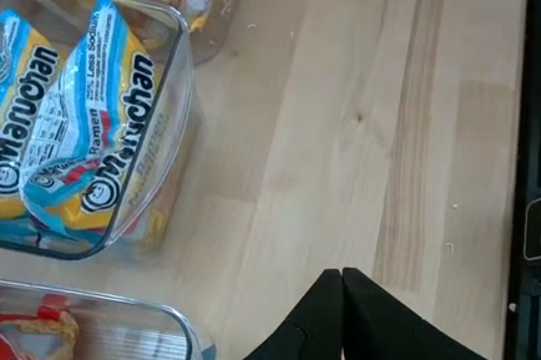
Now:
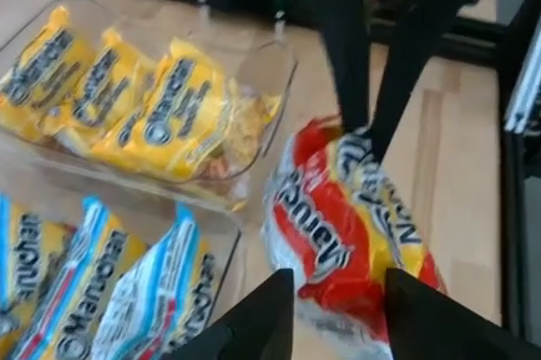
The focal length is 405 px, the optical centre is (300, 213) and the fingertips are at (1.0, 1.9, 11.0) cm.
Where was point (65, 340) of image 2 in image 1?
out of view
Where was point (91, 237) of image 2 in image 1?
[12, 55]
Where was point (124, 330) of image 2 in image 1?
[54, 150]
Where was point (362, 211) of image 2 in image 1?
out of view
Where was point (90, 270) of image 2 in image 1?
[13, 91]
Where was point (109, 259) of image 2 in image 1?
[35, 79]
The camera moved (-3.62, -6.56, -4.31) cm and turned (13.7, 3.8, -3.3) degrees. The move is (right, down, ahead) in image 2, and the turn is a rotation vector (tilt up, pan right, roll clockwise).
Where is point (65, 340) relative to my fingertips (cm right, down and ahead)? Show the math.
Same point in image 1: out of view, so can't triangulate
Depth by eye: about 25.4 cm
Right of the camera: about -14.9 cm
Down from the camera: about 8.1 cm
From the fingertips = (right, down, depth) - fingertips = (-14.9, 8.1, 25.4) - (1.0, 1.9, 11.0) = (-15.9, 6.2, 14.4) cm
Between the fingers? no
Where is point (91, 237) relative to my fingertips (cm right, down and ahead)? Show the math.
Same point in image 1: (12, 55)
Lens distortion: small
Corrected for the turn = (12, 55) rotated by (-13.7, -3.8, 3.3) degrees = (-2, 138)
Disparity in y = 138 - 237 = -99 px
Pixels from centre = 138 - 213 = -75 px
Depth = (focal length * move down - pixels from centre * move ahead) / disparity = (405 * (-6.56) - (-75) * (-4.31)) / (-99) = (-2656.8 - 323.25) / (-99) = -2980.05 / (-99) = 30.1 cm
Right of the camera: about -15.7 cm
Down from the camera: about 1.8 cm
From the fingertips = (right, down, depth) - fingertips = (-15.7, 1.8, 30.1) - (1.0, 1.9, 11.0) = (-16.7, -0.1, 19.1) cm
Between the fingers? no
